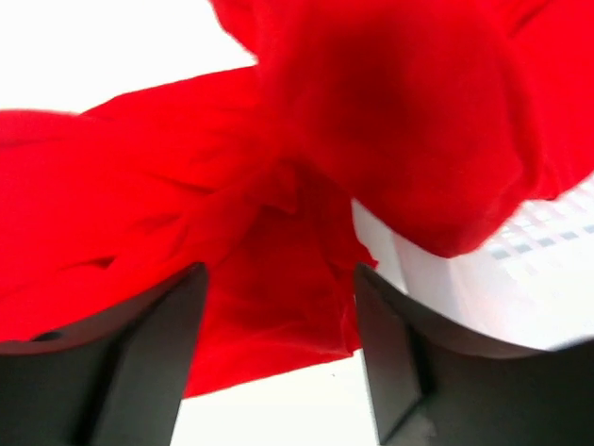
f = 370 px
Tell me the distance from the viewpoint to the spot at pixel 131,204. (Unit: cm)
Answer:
19.6 centimeters or so.
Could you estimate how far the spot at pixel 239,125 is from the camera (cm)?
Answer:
Around 18.8 centimeters.
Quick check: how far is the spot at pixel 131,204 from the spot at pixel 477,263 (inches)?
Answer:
I'd say 7.9 inches.
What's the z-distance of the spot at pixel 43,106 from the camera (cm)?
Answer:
Estimated at 18.1 centimeters.
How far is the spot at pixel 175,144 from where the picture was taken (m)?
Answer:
The depth is 0.189 meters.
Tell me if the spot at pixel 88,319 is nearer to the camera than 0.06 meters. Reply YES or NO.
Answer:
NO
